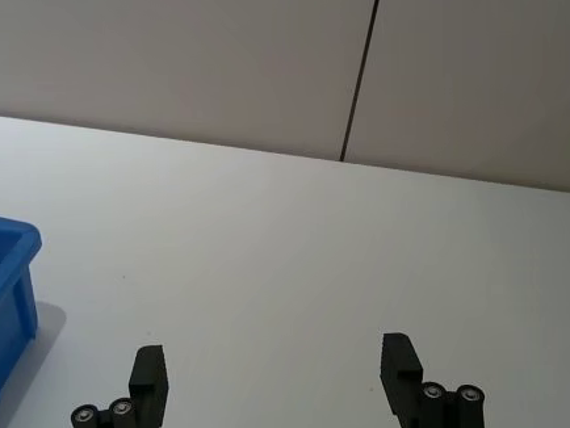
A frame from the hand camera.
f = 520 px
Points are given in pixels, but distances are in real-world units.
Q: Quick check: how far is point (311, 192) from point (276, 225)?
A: 2.6 in
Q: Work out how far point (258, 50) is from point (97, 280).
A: 10.5 in
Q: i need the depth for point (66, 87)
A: 20.7 in
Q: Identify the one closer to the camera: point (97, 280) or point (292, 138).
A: Point (97, 280)
